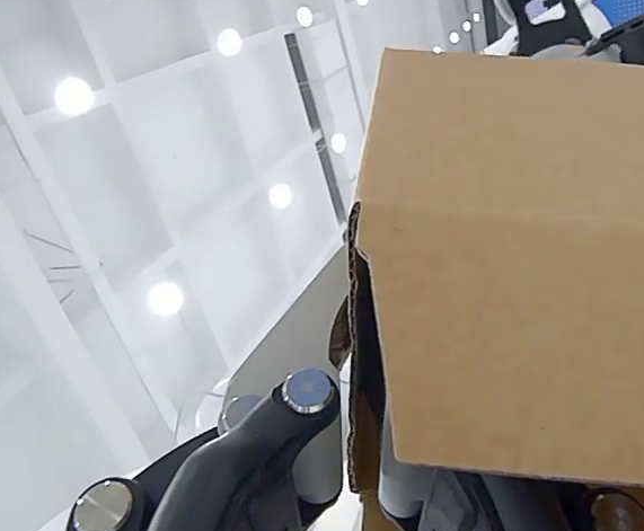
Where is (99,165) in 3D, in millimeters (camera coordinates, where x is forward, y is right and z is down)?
(3866, -1542, -680)

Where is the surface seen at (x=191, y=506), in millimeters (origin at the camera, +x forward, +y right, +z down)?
(74, -17, 31)

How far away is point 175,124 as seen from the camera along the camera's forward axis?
430.9 centimetres

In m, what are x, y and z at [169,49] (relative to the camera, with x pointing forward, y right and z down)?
(4.286, -1.221, -1.678)

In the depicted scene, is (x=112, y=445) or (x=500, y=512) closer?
(x=500, y=512)

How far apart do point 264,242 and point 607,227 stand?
194.50 inches

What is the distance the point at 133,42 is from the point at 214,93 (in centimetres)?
73.5

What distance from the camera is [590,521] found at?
7.0cm

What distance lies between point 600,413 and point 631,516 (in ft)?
0.057

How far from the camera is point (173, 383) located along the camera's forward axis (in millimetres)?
4246

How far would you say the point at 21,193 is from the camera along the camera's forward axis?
351.5cm

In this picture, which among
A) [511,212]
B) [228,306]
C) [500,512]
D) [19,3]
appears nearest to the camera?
[500,512]

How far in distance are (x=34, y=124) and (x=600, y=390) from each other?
4.051 meters

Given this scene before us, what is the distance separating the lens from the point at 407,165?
0.103 metres

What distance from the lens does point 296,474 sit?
0.089 metres

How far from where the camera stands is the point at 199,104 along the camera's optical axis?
14.643 feet

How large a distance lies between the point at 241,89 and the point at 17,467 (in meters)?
3.229

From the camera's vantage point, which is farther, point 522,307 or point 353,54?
point 353,54

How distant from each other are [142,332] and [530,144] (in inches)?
165.74

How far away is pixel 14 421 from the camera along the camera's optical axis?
3.539 m

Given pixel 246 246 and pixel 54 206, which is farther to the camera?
pixel 246 246

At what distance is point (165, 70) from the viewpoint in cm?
423.6

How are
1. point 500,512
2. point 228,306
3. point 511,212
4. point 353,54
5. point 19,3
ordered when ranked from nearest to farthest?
point 500,512 < point 511,212 < point 19,3 < point 228,306 < point 353,54
